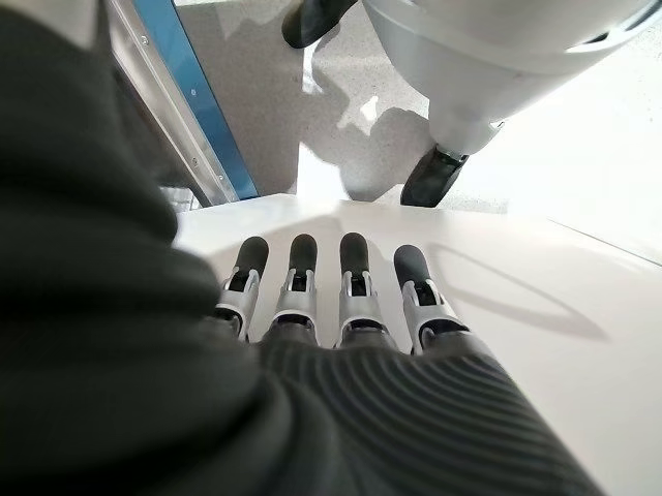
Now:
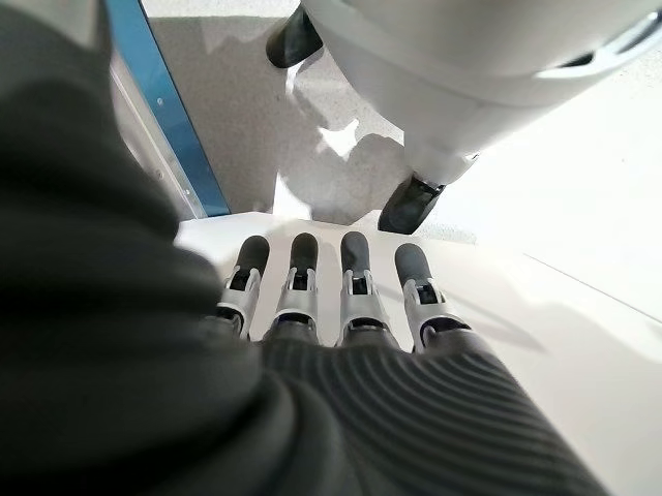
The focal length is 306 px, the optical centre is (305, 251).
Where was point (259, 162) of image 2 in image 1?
[280, 144]
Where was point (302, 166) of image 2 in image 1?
[323, 146]
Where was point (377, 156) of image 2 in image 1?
[397, 130]
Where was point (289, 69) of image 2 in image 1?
[305, 49]
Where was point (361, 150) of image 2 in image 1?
[381, 125]
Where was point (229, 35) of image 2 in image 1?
[245, 19]
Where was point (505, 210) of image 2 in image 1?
[529, 177]
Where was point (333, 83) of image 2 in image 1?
[350, 59]
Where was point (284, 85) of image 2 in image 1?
[302, 65]
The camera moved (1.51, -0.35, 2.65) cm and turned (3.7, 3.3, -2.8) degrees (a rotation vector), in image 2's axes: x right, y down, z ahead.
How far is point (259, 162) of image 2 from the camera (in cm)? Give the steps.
In image 1: (280, 144)
Lens distortion: small
Without the rotation = (280, 144) rotated by (-3.7, -3.3, 2.8) degrees = (268, 164)
Disparity in x = 268 - 259 = 9 px, too small to triangulate
Depth by eye ≈ 59.7 cm
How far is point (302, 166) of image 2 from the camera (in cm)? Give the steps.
In image 1: (323, 146)
Lens distortion: small
Without the rotation = (323, 146) rotated by (-3.7, -3.3, 2.8) degrees = (310, 168)
Disparity in x = 310 - 302 = 8 px, too small to triangulate
Depth by eye ≈ 57.7 cm
